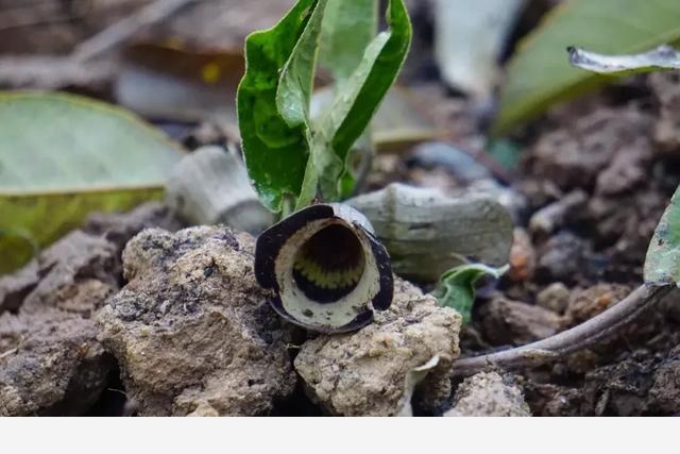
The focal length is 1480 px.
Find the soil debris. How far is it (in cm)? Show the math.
Position in the image: (196, 326)
Edge pixels: (138, 235), (251, 414)
Size in pixels = √((251 − 138)² + (414 − 235)²) = 212 px
Physical size ≈ 3.4 cm
Distance = focal length × physical size / size in pixels = 1480 × 3.4 / 212 = 23.7 cm
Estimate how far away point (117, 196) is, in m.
0.326
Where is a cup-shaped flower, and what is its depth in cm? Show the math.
Position in the image: (325, 268)
Edge pixels: (261, 234), (390, 303)
Size in pixels = √((390 − 261)² + (303 − 234)²) = 146 px
Physical size ≈ 2.4 cm
Distance = focal length × physical size / size in pixels = 1480 × 2.4 / 146 = 24.3 cm
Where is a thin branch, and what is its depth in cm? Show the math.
Position in the image: (568, 336)
Edge pixels: (454, 374), (673, 287)
Size in pixels = √((673 − 454)² + (374 − 287)²) = 236 px
Physical size ≈ 3.9 cm
Distance = focal length × physical size / size in pixels = 1480 × 3.9 / 236 = 24.5 cm
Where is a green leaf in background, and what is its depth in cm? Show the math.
Position in the image: (463, 287)
Edge pixels: (441, 304), (506, 266)
Size in pixels = √((506 − 441)² + (304 − 266)²) = 75 px
Physical size ≈ 1.3 cm
Distance = focal length × physical size / size in pixels = 1480 × 1.3 / 75 = 25.7 cm
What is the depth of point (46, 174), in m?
0.326
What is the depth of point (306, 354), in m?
0.238
